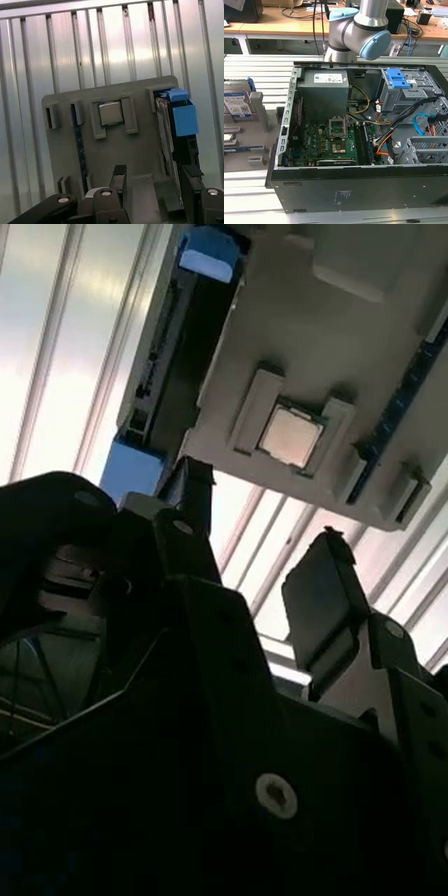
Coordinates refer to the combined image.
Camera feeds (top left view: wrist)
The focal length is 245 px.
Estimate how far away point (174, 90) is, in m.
0.225
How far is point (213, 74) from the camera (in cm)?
38.2
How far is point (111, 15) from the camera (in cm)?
38.2
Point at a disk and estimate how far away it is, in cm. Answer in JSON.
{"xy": [181, 119], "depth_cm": 21.7}
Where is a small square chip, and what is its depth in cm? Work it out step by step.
Position in the image: (109, 113)
Edge pixels: (109, 102), (112, 125)
Size in the image = sqrt((112 - 109)^2 + (125 - 102)^2) = 23 px
Physical size ≈ 3.3 cm
Distance from the camera = focal length * physical size / size in the image = 245 * 3.3 / 23 = 35.2 cm
